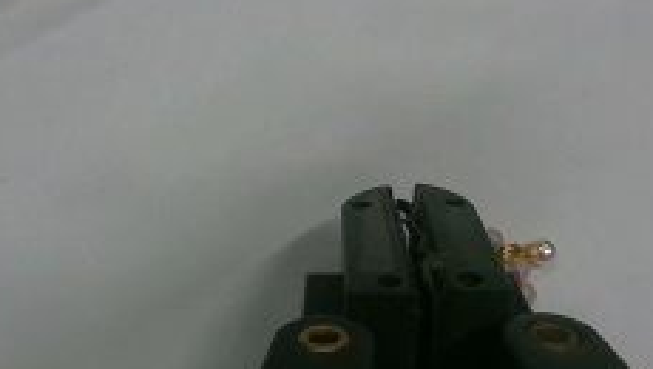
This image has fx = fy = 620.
Point (78, 183) appears at a camera distance of 126 mm.
For point (109, 43) versus point (310, 222), the deeper object is point (109, 43).
Along the camera's viewing axis, point (285, 61) is 137 mm out.
Along the camera's viewing axis, point (643, 273) is 113 mm out.
The distance from point (310, 222) to point (109, 43) is 63 mm.
The distance between the lens and point (458, 296) is 74 mm.
The scene depth at point (183, 134) is 130 mm.
